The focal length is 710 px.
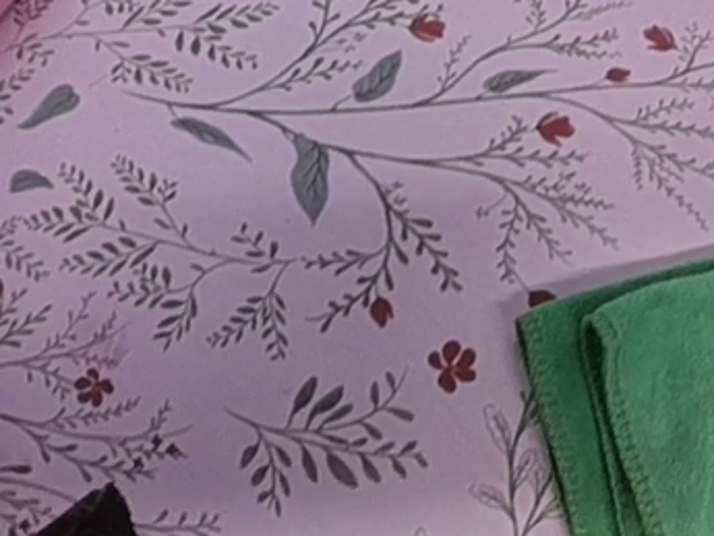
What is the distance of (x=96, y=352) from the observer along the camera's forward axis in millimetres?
248

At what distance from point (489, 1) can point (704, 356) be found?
0.183 meters

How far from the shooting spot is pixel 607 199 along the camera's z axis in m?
0.255

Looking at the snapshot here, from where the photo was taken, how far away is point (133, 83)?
11.71 inches

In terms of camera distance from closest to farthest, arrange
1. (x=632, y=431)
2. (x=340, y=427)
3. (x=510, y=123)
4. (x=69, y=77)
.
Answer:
(x=632, y=431) → (x=340, y=427) → (x=510, y=123) → (x=69, y=77)

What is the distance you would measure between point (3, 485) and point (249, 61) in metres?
0.200

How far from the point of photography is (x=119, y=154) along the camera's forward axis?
0.927ft

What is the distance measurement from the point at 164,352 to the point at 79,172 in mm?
91

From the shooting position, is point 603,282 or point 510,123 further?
point 510,123

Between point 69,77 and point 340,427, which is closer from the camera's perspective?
point 340,427

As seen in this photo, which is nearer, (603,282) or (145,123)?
(603,282)

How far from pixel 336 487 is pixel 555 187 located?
136 mm

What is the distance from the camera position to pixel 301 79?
289mm

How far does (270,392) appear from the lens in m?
0.237

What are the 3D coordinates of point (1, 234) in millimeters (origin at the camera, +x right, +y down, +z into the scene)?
(-150, -10, 272)

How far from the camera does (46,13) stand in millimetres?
323

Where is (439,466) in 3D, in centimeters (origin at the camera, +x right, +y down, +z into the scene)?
(2.6, 6.5, 22.2)

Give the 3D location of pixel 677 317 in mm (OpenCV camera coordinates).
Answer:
(106, 18, 218)

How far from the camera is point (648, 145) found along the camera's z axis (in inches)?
10.32

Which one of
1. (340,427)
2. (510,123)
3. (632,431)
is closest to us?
(632,431)

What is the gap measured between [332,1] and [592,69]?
122 millimetres

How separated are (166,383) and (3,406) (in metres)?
0.067

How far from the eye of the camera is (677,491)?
195mm
